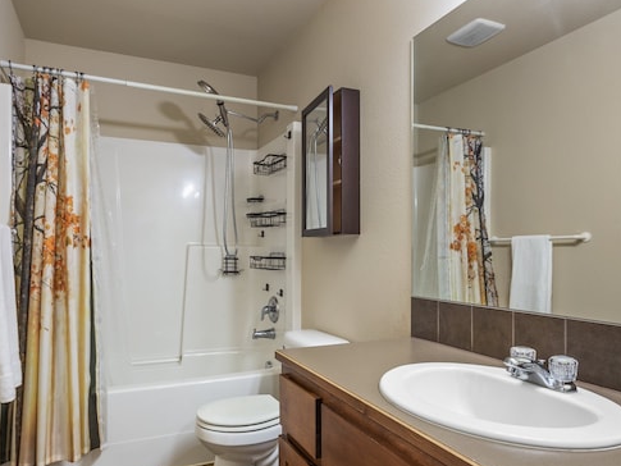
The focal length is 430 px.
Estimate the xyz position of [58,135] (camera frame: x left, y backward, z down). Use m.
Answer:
(1.21, -2.04, -0.47)

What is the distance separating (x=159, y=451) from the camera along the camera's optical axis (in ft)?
7.09

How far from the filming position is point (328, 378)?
1046 millimetres

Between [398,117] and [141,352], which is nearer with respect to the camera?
[398,117]

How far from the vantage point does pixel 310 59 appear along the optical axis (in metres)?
2.51

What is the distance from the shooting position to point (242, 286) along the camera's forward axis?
316 cm

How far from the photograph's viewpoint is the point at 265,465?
6.51 feet

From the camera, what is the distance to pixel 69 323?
1.97 m

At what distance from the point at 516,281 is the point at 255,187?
7.66 feet

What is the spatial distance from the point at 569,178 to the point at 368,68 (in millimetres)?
1089

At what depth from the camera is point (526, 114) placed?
123cm

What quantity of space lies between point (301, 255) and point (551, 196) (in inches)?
61.6

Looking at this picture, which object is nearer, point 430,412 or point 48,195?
point 430,412

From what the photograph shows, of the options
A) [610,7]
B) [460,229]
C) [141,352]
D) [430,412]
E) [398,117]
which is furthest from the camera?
[141,352]

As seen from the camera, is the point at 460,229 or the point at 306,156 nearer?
the point at 460,229

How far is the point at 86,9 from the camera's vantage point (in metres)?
2.41

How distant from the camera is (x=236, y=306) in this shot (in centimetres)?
313

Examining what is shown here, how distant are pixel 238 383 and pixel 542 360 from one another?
66.4 inches

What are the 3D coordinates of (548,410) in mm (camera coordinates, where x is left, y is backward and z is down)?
(-504, -914, 376)

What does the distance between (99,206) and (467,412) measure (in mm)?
1935

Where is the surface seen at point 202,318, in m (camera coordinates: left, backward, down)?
(0.77, -3.03, 0.61)

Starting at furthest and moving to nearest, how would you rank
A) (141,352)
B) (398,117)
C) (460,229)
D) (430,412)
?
(141,352)
(398,117)
(460,229)
(430,412)

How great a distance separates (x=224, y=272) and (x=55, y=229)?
132 centimetres
